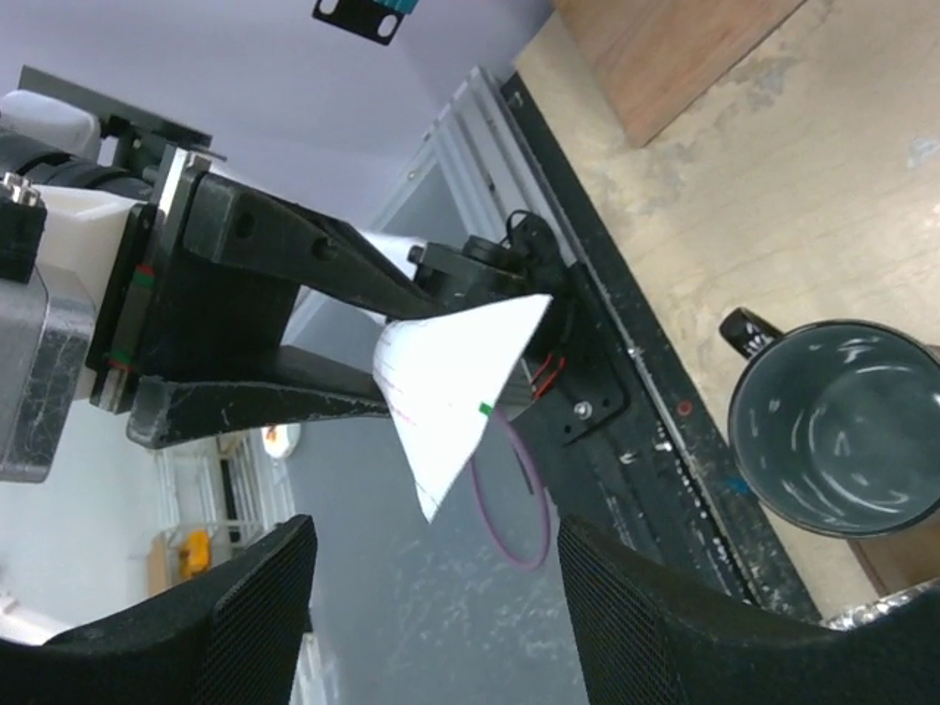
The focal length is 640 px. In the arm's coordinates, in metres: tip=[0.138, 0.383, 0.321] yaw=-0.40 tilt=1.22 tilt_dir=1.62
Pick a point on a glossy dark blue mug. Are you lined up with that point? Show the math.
Glossy dark blue mug: at (862, 429)
Where the gripper would land if lowered vertically: (788, 523)
Error right in the picture ≈ 0.013 m
Error up in the picture ≈ 0.047 m
Picture right, in the arm's axes = (cos(yaw), sin(yaw)) = (cos(-0.40), sin(-0.40)) = (0.921, -0.389)
Picture up, in the arm's axes = (-sin(yaw), cos(yaw)) = (0.389, 0.921)
Move = error right · picture right + error up · picture up = 0.013 · (0.921, -0.389) + 0.047 · (0.389, 0.921) = (0.030, 0.038) m
Target = tip + move = (0.138, 0.383) + (0.030, 0.038) = (0.168, 0.421) m
Distance to move = √(0.030² + 0.038²) = 0.048 m
Lined up (within 0.02 m)? 0.048 ≥ 0.02, so no
